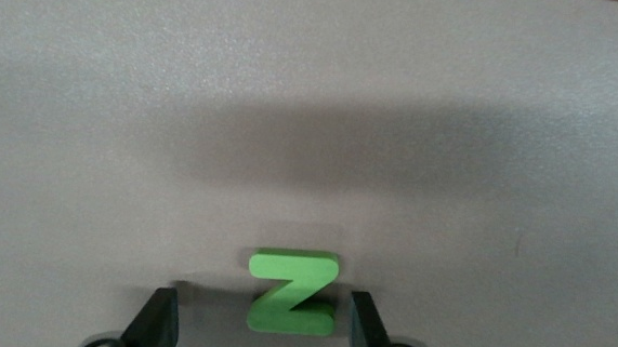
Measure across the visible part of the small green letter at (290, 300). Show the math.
Actual size ≈ 3.0 cm
Opposite edges: (289, 333), (294, 250)
Size in pixels = √((294 − 289)² + (333 − 250)²) = 83 px
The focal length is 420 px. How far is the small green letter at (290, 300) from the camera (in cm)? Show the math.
Distance from the camera = focal length × actual size ÷ size in pixels = 420 × 3.0 ÷ 83 = 15.2 cm
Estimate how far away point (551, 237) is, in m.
0.150
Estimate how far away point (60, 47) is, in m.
0.147
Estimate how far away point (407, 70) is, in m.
0.144
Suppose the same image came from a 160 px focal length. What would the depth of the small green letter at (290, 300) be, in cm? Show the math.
Distance from the camera = focal length × actual size ÷ size in pixels = 160 × 3.0 ÷ 83 = 5.8 cm
